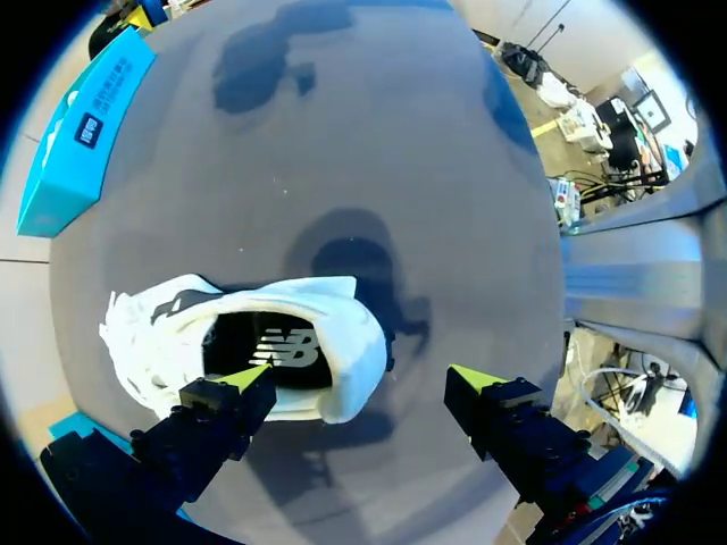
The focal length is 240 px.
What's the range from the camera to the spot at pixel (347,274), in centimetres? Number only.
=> 20.4
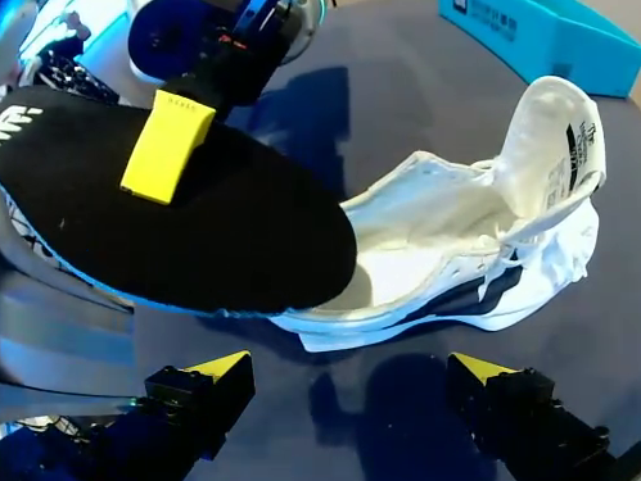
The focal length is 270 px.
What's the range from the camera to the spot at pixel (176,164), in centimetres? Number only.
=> 8.3
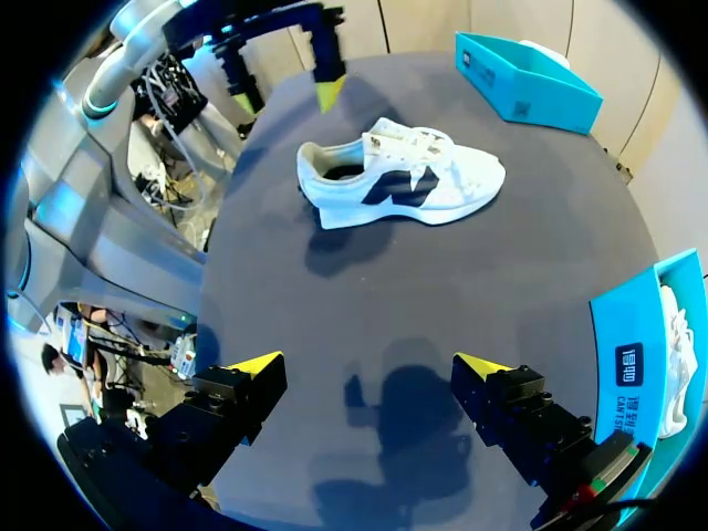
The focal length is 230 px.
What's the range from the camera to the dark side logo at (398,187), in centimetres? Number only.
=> 26.3
